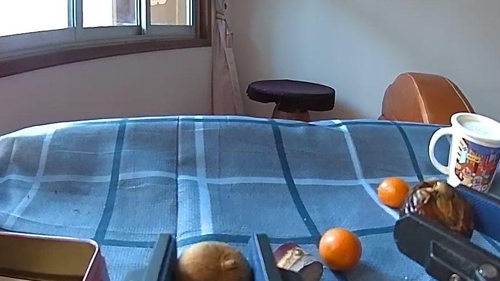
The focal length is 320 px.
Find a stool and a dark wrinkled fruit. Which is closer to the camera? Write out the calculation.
Stool: at (296, 97), depth ~ 196.5 cm
Dark wrinkled fruit: at (437, 202), depth ~ 11.0 cm
Comparison: 11.0 < 196.5
Answer: dark wrinkled fruit
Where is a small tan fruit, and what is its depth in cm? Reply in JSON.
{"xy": [210, 274], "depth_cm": 9.9}
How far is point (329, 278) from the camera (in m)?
0.231
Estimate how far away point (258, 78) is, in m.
2.558
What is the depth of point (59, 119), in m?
1.260
